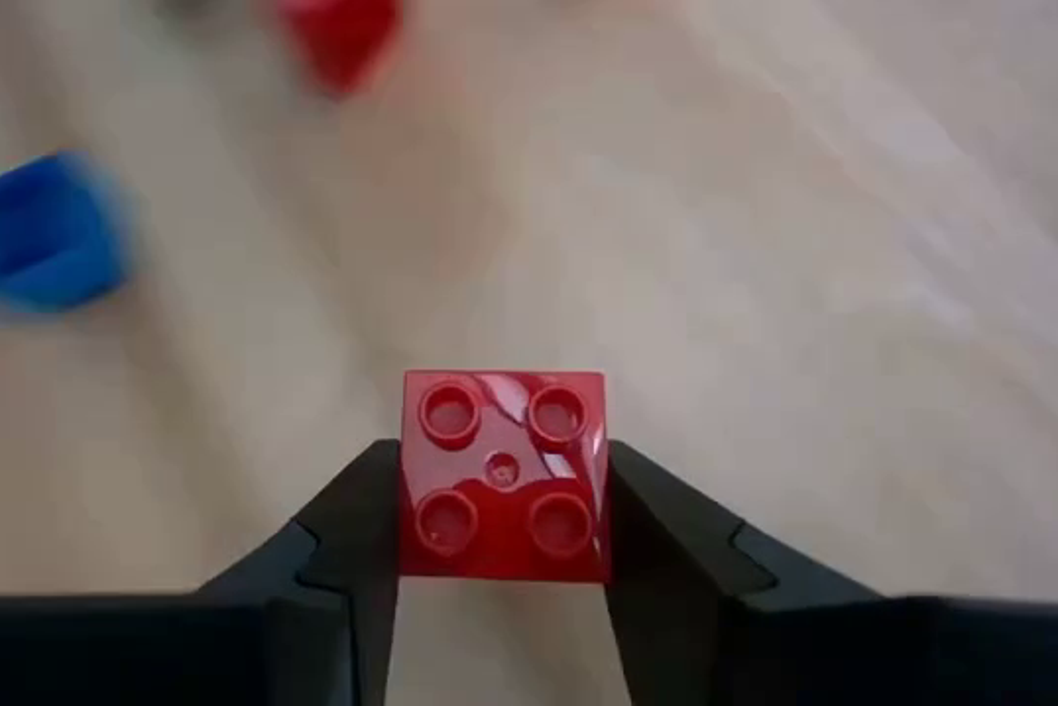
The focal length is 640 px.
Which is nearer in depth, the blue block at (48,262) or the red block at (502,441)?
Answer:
The red block is nearer.
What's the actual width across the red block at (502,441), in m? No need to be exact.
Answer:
I'd estimate 0.03 m.
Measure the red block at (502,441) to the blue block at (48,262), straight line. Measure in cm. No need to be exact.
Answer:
It's about 13 cm.
